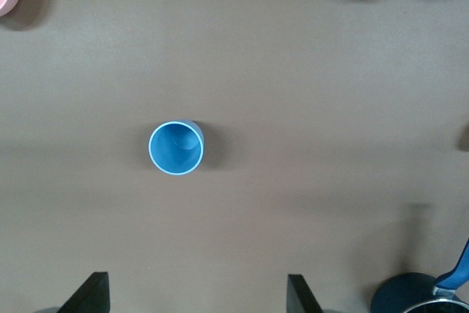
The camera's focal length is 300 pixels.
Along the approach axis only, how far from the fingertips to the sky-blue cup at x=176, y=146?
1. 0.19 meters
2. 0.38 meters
2.
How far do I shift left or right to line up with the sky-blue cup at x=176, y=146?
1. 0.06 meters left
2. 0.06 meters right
1.
